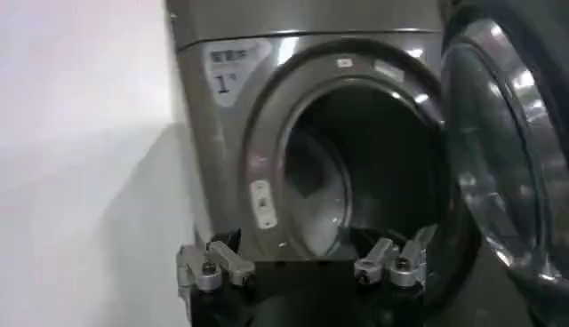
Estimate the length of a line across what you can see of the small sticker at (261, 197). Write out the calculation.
Physical span ≈ 8.4 cm
Opposite edges: (258, 181), (268, 228)
Span in pixels = √((268 − 258)² + (228 − 181)²) = 48 px
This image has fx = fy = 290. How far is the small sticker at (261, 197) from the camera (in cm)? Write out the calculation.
Depth = focal length × physical span ÷ span in pixels = 290 × 8.4 ÷ 48 = 50.8 cm
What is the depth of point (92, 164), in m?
1.13
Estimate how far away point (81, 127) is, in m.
1.13
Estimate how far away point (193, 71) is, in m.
0.53
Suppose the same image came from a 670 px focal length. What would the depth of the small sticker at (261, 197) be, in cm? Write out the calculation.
Depth = focal length × physical span ÷ span in pixels = 670 × 8.4 ÷ 48 = 117.2 cm
